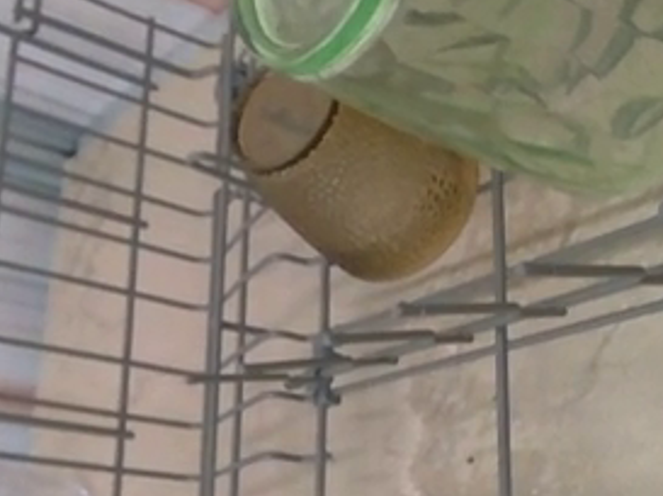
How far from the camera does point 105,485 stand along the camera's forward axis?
2.224 feet

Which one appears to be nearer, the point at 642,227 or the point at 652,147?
the point at 652,147

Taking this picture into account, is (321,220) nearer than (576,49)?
No

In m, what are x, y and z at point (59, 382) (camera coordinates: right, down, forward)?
(-0.231, 0.114, 0.795)

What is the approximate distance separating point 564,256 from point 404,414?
111mm

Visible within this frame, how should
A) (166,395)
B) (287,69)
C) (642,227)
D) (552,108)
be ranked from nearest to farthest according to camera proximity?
(287,69) → (552,108) → (642,227) → (166,395)

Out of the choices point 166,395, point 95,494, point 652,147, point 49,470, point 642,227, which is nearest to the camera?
point 652,147

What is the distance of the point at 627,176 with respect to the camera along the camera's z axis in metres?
0.318

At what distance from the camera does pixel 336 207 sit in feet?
1.153

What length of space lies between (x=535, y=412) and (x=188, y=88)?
43.8cm

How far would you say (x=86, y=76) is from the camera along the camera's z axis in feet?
2.784

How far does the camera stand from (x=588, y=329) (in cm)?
37.3

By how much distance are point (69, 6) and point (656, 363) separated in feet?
1.899

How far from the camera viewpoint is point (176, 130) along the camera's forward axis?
2.386 feet

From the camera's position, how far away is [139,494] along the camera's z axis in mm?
631

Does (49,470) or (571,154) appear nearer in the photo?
(571,154)

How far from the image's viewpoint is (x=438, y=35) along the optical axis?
242mm

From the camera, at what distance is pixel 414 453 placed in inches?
16.97

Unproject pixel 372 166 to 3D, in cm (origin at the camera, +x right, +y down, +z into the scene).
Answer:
(1.4, -2.8, 34.5)

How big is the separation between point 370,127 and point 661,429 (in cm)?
14.6

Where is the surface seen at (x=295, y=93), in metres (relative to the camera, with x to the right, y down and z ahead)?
(-0.013, -0.054, 0.347)

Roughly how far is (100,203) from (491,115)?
60.2 cm

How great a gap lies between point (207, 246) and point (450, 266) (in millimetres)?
238
